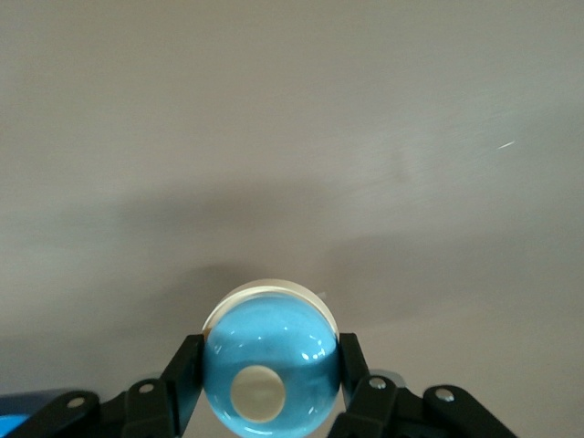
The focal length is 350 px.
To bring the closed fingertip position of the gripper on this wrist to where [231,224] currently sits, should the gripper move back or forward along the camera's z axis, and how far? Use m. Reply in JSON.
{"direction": "forward", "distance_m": 0.090}

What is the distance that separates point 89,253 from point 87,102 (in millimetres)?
108

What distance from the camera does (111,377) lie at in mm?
266

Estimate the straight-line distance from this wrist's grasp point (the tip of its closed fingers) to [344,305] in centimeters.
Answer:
10.4

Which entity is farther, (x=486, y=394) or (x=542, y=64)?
(x=486, y=394)

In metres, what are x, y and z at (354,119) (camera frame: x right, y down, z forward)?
(0.042, -0.070, 0.245)

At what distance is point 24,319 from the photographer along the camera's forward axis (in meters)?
0.26

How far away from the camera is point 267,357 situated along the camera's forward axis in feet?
0.43

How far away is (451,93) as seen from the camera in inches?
9.51

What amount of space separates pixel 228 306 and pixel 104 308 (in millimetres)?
160

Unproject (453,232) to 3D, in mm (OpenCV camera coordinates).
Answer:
(113, 8, 250)

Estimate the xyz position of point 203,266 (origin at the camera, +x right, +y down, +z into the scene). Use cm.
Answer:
(-6.6, 3.4, 25.7)

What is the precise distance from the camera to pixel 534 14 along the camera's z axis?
235 millimetres

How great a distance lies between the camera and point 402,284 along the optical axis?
25.4cm

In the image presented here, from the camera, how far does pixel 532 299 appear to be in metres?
0.25

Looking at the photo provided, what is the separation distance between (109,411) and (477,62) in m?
0.28

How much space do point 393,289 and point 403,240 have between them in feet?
0.12

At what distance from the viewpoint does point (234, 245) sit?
0.26 m

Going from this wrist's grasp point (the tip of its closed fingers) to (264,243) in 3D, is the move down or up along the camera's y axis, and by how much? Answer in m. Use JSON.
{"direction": "up", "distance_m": 0.043}

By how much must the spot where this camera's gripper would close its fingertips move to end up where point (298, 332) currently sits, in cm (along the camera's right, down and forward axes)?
(1.3, -1.7, -2.8)

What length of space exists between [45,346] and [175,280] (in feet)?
0.37

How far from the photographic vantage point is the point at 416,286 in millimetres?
254

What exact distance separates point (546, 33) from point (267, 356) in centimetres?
27.3
